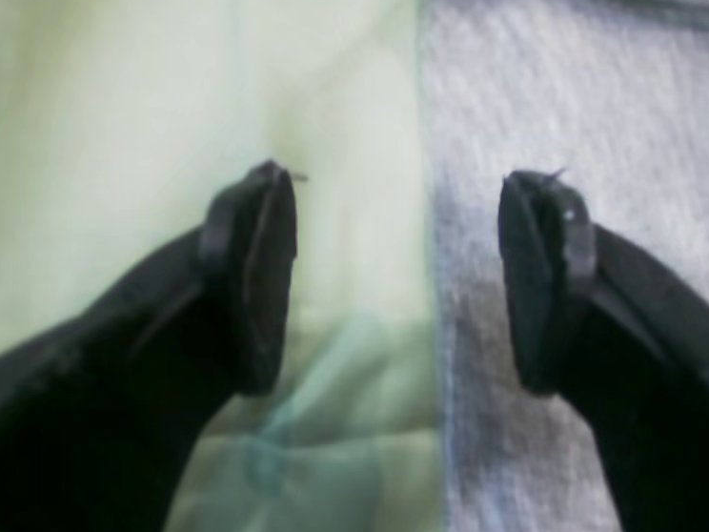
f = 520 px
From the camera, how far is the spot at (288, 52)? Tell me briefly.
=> I'd say 16.7 centimetres.
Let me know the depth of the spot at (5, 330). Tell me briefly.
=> Roughly 16.0 centimetres.
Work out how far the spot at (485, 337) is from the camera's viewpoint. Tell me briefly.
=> Looks like 14.6 centimetres.
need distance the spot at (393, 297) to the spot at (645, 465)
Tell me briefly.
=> It comes to 8.8 centimetres.
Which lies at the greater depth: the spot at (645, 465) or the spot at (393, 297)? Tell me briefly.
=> Probably the spot at (393, 297).
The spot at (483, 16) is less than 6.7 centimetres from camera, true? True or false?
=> False.
